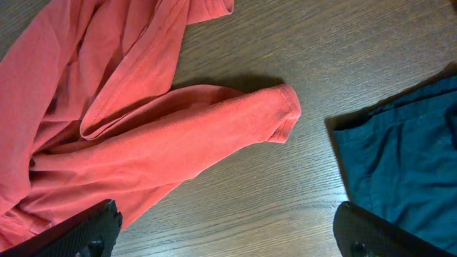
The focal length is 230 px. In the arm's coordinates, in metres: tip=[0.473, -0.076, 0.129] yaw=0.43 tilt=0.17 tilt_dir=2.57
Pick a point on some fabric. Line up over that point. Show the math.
Fabric: pixel (397, 143)
Where the gripper would land: (239, 130)
Error right in the picture ≈ 0.140 m
Error up in the picture ≈ -0.010 m
Picture right, in the arm's axes = (cos(yaw), sin(yaw)) = (cos(0.43), sin(0.43)) = (0.909, 0.417)
Picture up, in the arm's axes = (-sin(yaw), cos(yaw)) = (-0.417, 0.909)
Move = error right × picture right + error up × picture up = 0.140 × (0.909, 0.417) + (-0.010) × (-0.417, 0.909) = (0.131, 0.049) m
New position = tip + move = (0.473, -0.076) + (0.131, 0.049) = (0.604, -0.027) m
Length of the move = √(0.131² + 0.049²) = 0.140 m
Lined up to begin with (within 0.02 m)? 0.140 ≥ 0.02, so no
